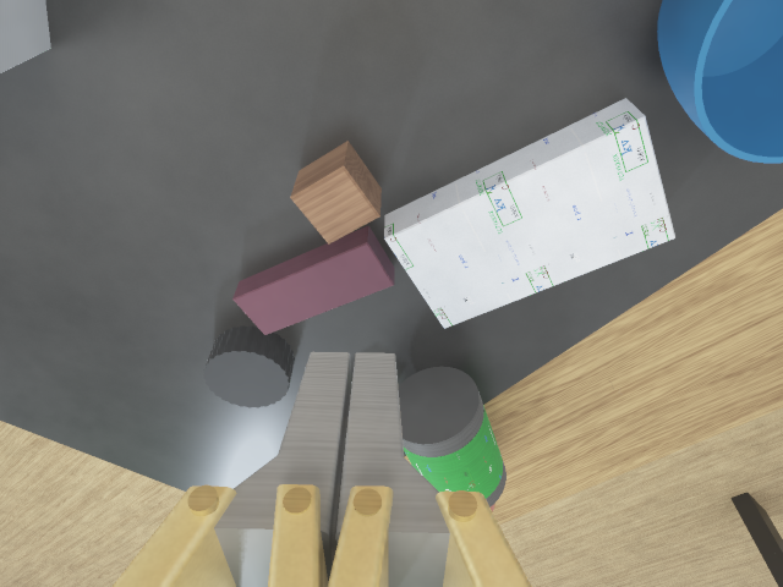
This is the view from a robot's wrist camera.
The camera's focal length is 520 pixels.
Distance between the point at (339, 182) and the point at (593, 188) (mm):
125
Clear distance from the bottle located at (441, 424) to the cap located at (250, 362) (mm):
70
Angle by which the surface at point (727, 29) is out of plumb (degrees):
90
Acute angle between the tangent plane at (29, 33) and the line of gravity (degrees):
0
